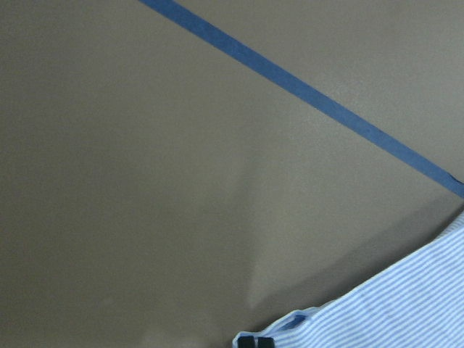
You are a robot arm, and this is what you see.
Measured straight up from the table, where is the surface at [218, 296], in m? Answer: 0.000
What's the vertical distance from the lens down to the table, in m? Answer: 0.162
